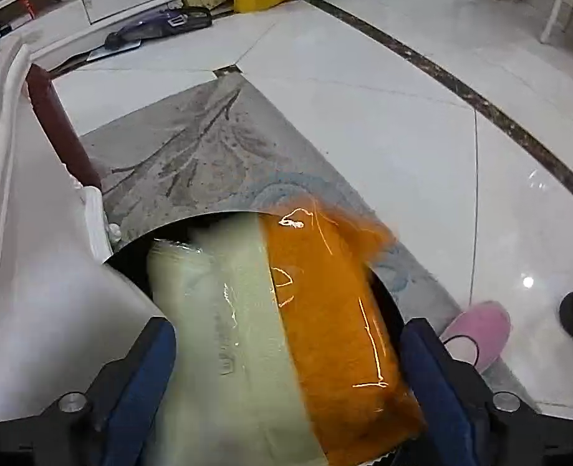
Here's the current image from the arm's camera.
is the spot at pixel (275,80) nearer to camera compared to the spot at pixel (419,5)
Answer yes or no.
Yes.
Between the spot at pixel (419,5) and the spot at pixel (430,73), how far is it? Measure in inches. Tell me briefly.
Around 30.0 inches.
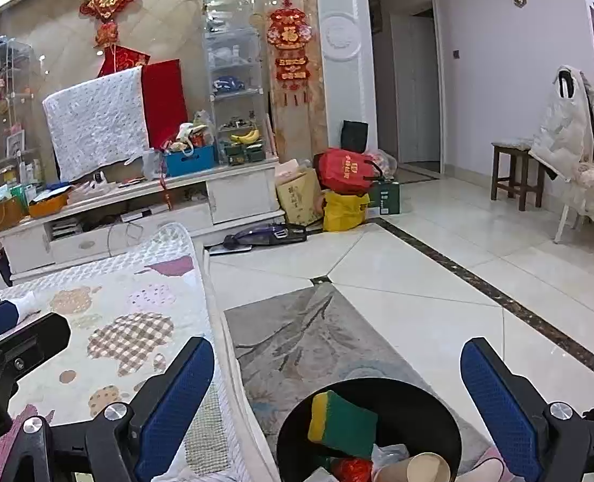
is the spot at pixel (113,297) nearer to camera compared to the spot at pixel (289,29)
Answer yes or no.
Yes.
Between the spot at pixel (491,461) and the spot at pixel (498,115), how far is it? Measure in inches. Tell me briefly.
Around 111.1 inches.
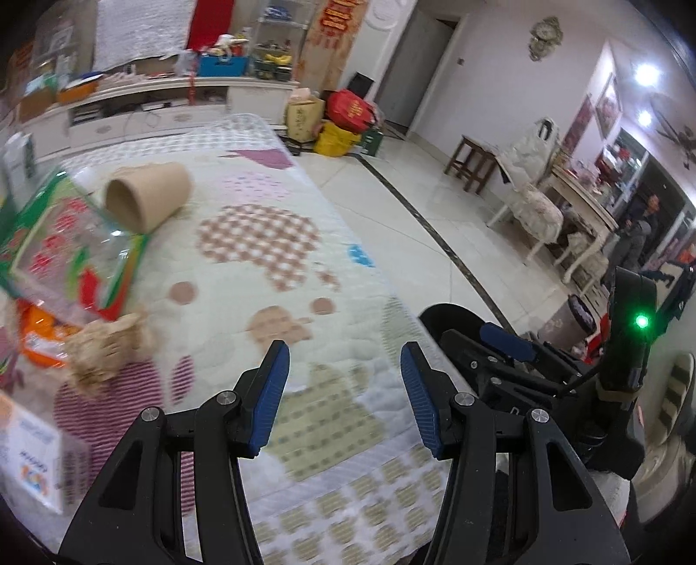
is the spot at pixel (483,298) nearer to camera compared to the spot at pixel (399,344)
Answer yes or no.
No.
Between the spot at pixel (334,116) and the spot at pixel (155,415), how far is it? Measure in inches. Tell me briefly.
Around 75.8 inches.
